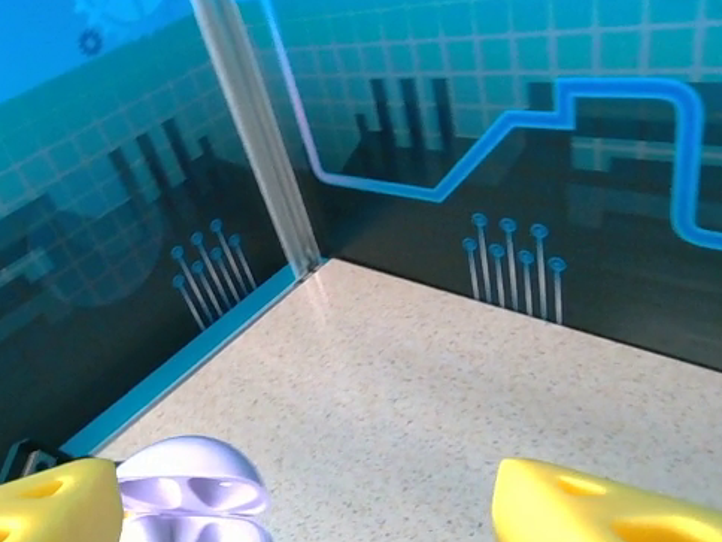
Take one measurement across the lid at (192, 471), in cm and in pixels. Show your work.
True size ≈ 2.2 cm
Edge pixels: (192, 436), (192, 512)
Size in pixels = 512 - 436 = 76 px
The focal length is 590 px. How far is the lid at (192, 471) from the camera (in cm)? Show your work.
Depth = focal length · true size / size in pixels = 590 · 2.2 / 76 = 17.1 cm
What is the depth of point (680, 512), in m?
0.071
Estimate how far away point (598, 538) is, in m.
0.065
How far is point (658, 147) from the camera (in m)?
0.495
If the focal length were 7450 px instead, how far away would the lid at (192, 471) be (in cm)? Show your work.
Depth = focal length · true size / size in pixels = 7450 · 2.2 / 76 = 215.7 cm
